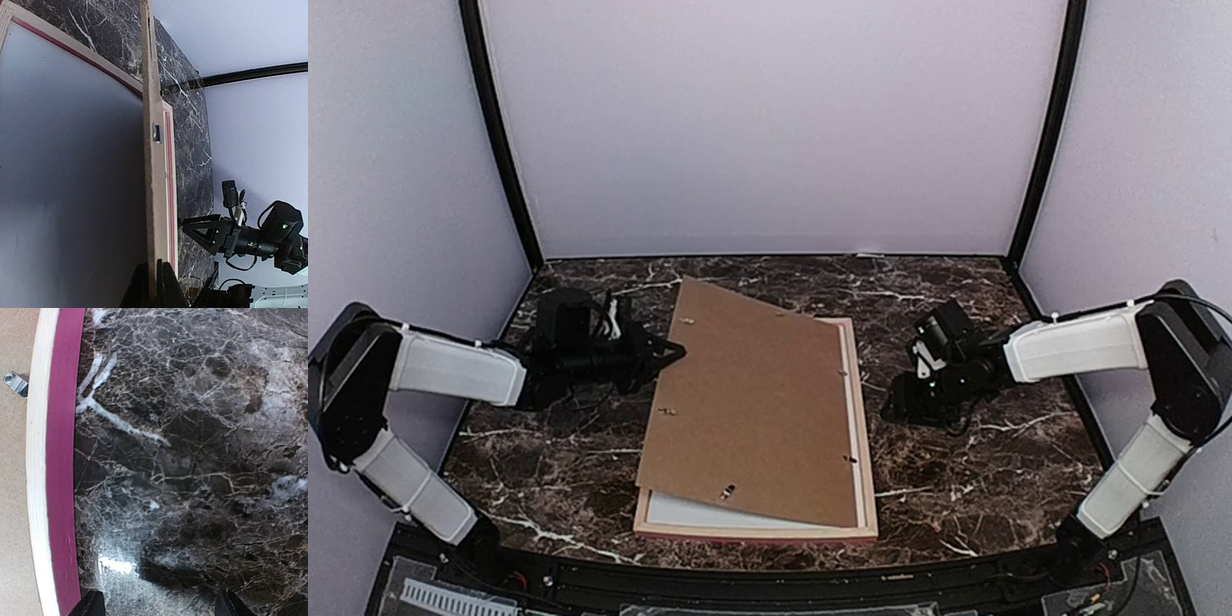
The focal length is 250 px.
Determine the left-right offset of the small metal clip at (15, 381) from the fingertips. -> 82 mm to the left
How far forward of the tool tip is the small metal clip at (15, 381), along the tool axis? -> approx. 64 mm
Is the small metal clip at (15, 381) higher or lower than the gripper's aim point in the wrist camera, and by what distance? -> 87 mm up
